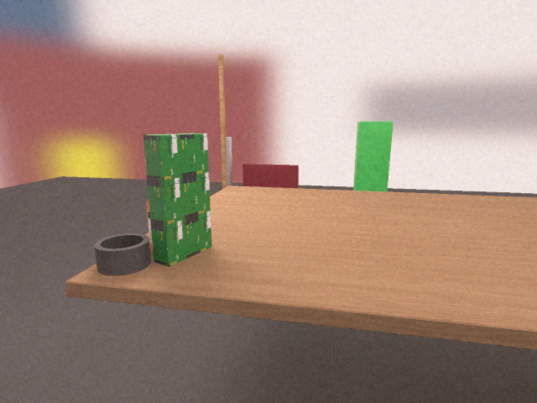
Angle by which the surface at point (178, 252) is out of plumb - 0 degrees
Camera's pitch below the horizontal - 13 degrees
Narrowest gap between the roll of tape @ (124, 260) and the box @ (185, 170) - 0.6 centimeters
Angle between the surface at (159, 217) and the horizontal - 90 degrees
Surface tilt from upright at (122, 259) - 0 degrees
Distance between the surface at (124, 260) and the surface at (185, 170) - 19.9 centimeters
